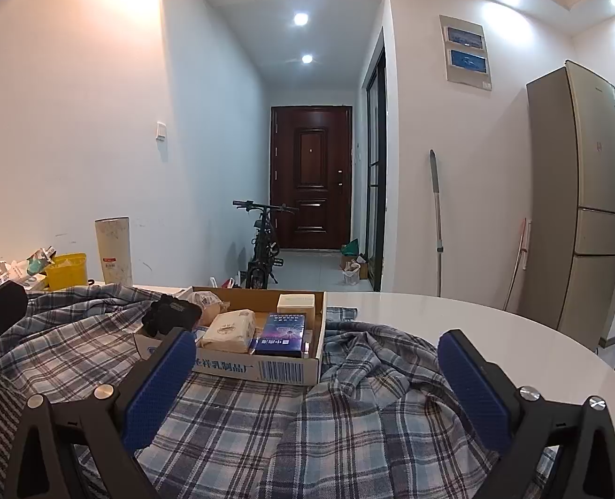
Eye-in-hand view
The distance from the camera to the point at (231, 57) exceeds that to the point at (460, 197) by 0.6 m.
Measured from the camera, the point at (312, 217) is 4.3 m away.
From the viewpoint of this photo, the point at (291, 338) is 0.3 m away.
